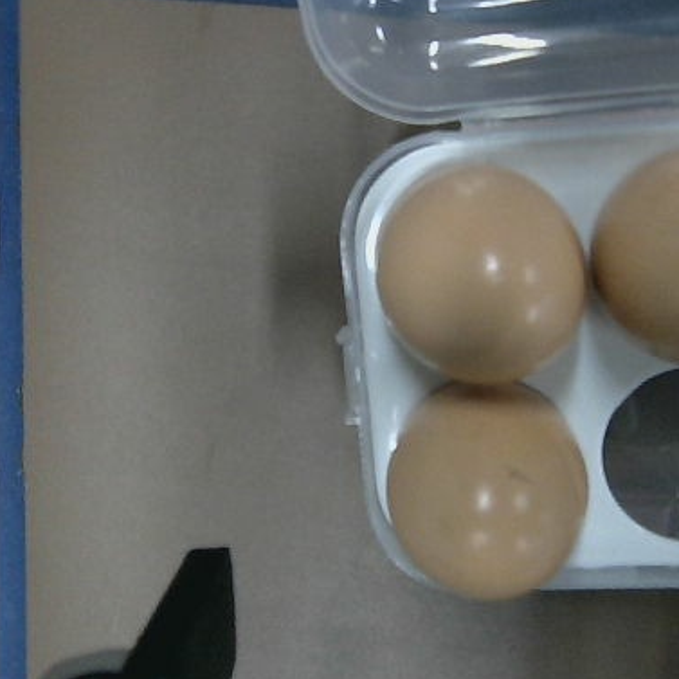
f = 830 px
width of the smooth tan egg at 481,280 in scene:
3.9 cm
the egg tray depth:
16.8 cm
